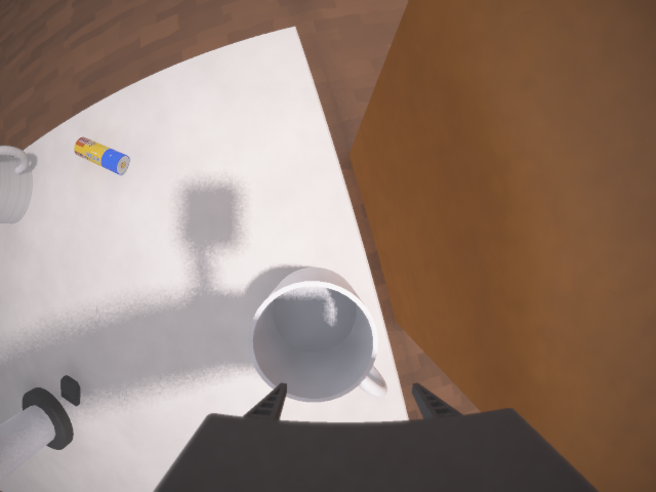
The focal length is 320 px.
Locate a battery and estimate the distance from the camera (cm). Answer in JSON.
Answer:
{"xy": [101, 155], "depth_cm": 25.5}

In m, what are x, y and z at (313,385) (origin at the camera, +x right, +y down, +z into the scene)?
(-0.010, 0.098, 0.211)

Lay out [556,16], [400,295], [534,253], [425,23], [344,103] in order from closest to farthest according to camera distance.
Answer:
[556,16] < [534,253] < [425,23] < [400,295] < [344,103]

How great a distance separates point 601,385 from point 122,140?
18.98 inches

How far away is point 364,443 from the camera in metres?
0.063

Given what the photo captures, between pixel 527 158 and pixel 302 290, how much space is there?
0.713 ft

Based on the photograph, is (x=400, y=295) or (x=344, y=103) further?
(x=344, y=103)

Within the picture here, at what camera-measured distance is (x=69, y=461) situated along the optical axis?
0.918ft

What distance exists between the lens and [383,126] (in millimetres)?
548

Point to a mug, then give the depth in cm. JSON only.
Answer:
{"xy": [316, 338], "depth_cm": 28.2}

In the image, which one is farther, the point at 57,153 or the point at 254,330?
the point at 57,153

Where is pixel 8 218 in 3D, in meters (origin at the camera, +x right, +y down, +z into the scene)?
(-0.384, -0.033, 0.250)

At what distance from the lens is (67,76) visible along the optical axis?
953 mm

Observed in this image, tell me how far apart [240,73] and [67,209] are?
0.242 m

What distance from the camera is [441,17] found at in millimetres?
240

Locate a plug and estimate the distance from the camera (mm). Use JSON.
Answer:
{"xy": [71, 390], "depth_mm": 266}

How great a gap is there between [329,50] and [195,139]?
3.063 feet

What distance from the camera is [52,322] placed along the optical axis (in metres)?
0.276

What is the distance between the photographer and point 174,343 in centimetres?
28.2

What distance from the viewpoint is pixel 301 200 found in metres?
0.283
